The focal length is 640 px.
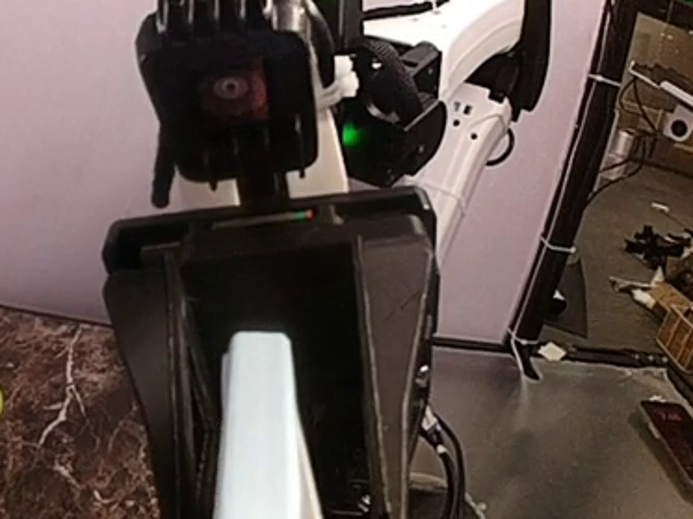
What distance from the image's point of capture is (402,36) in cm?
34.2

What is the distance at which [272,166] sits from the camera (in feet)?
0.55

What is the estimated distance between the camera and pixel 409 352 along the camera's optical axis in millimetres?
155

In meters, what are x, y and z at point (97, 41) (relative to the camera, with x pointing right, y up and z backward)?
(-0.255, 0.226, -0.599)

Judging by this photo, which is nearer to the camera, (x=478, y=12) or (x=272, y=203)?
(x=272, y=203)

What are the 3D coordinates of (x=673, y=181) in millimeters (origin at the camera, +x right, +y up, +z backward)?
(3192, 718, -5636)

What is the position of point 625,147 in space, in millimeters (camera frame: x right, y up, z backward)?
(334, 128, -706)

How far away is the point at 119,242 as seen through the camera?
0.603 ft

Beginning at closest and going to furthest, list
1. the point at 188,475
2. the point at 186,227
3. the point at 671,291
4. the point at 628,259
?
1. the point at 188,475
2. the point at 186,227
3. the point at 671,291
4. the point at 628,259

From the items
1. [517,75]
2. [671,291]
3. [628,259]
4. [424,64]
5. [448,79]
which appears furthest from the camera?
[628,259]

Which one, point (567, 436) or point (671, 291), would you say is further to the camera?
point (671, 291)

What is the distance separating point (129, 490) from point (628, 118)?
2.160 ft

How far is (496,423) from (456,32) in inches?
17.05

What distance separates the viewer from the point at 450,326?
79.6 cm

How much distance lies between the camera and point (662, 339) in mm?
2957

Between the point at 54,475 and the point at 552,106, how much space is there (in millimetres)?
619

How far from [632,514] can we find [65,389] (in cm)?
55.0

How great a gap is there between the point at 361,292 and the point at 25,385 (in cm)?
47.7

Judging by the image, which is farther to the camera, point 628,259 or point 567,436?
point 628,259

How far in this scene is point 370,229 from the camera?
17.7 cm

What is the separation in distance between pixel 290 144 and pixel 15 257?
25.41 inches

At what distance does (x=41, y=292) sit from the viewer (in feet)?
2.32

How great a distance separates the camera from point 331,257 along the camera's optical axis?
0.18m
